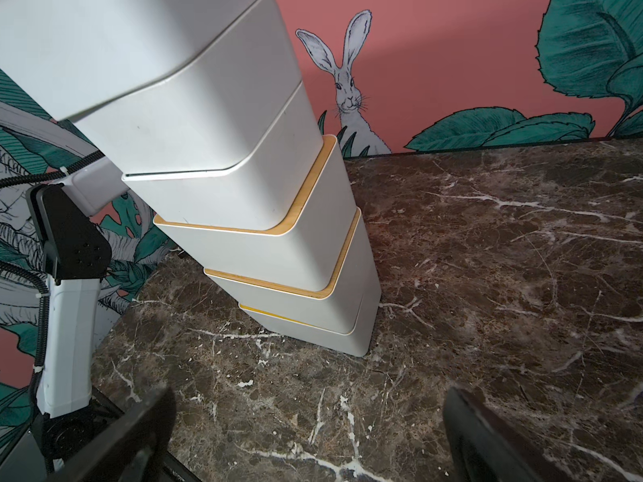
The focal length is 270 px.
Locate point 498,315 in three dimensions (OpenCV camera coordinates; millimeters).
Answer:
(251, 99, 397)

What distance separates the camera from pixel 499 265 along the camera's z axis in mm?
438

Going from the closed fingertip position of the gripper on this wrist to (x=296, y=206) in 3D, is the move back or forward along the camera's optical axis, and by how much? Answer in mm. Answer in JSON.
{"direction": "forward", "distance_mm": 141}

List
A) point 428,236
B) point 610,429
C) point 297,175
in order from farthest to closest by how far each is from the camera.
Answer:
point 428,236 → point 610,429 → point 297,175

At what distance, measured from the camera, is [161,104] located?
0.160 meters

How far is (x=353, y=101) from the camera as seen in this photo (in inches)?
25.70

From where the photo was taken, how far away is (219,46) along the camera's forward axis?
157mm

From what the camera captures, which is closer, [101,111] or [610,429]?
[101,111]

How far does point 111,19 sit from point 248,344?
0.471 metres

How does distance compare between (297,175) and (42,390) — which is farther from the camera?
(42,390)

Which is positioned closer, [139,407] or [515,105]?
[139,407]

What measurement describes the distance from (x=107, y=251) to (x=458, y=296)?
532 mm

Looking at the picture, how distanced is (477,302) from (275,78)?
15.56 inches

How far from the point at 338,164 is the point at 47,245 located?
38.1 cm

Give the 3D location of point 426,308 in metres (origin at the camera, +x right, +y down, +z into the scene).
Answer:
(0.165, 0.100, 0.435)

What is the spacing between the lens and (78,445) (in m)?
0.383

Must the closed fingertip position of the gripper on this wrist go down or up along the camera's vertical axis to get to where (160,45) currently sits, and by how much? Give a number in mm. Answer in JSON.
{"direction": "up", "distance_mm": 146}

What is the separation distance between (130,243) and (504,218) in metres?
0.896

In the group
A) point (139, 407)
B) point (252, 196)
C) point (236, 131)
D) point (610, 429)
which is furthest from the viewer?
point (610, 429)

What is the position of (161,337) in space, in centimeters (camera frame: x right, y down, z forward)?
(-36.2, 20.3, 58.5)

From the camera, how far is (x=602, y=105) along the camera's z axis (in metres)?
0.496

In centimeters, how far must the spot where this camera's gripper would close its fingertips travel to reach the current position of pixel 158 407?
4.9

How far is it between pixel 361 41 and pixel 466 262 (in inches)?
17.60

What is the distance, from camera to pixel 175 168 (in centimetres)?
21.0

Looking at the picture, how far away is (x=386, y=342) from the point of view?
424mm

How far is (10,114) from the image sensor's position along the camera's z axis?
0.521 metres

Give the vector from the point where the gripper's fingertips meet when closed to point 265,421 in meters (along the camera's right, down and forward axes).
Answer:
(-0.083, 0.210, 0.316)
